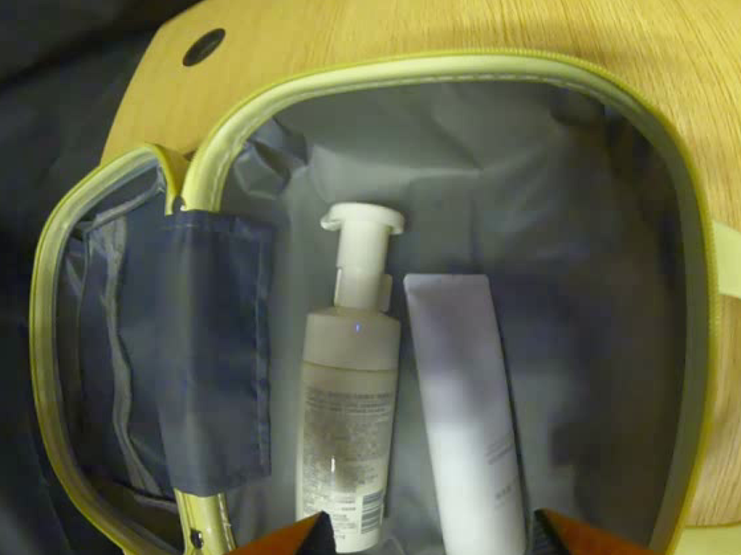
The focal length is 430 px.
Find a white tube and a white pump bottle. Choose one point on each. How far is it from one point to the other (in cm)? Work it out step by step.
White tube: pixel (471, 420), depth ≈ 17.5 cm
White pump bottle: pixel (351, 380), depth ≈ 18.1 cm
Difference across the image ≈ 5.4 cm
Depth difference = 18.1 − 17.5 = 0.6 cm
Total distance = √(difference across the image² + depth difference²) = √(5.4² + 0.6²) = 5.4 cm
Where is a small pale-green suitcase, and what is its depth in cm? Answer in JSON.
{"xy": [692, 288], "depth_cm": 11.1}
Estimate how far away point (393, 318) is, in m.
0.196
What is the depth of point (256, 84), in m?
0.249
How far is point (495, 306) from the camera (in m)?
0.190
